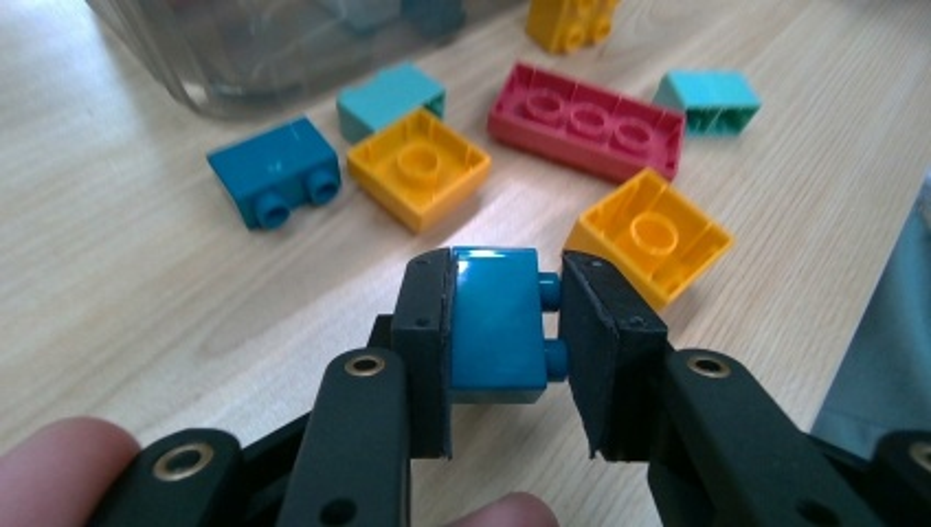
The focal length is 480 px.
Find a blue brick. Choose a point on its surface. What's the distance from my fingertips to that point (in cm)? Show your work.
Where the fingertips would meet: at (505, 295), depth ≈ 11.4 cm
Blue brick: at (275, 170), depth ≈ 13.4 cm
Ahead = object depth - fingertip depth = 13.4 - 11.4 = 2.0 cm
Right of the fingertips ≈ -6.3 cm
Down from the fingertips ≈ -3.4 cm
Distance = √(ahead² + right² + down²) = √(2.0² + (-6.3)² + (-3.4)²) = 7.4 cm
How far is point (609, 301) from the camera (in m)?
0.078
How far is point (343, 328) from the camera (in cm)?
12.8
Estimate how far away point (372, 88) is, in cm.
15.7
